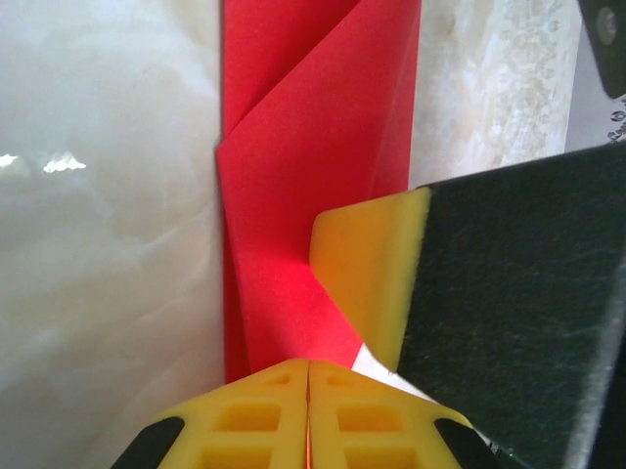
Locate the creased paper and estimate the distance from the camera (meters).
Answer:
(293, 194), 0.105 meters

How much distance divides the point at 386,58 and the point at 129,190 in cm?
9.9

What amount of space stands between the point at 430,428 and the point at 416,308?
1.9 centimetres

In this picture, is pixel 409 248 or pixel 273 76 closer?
pixel 409 248

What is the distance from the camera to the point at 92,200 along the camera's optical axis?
67 mm

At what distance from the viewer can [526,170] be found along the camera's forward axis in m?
0.054

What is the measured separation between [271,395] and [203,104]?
0.060 metres

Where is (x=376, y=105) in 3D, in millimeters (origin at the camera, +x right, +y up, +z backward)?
(23, 45, -129)

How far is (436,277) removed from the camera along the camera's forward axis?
63 mm

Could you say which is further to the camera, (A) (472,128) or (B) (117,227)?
(A) (472,128)

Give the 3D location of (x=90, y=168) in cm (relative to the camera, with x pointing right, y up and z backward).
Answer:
(-3.7, 1.2, -6.6)

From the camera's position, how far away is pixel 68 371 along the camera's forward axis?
2.70 inches

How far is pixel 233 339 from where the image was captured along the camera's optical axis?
0.097 metres

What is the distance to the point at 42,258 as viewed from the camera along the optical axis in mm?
63

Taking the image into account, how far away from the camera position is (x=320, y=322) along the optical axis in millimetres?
125

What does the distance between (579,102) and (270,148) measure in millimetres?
557

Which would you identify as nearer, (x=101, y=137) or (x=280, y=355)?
(x=101, y=137)

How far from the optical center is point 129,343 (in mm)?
77
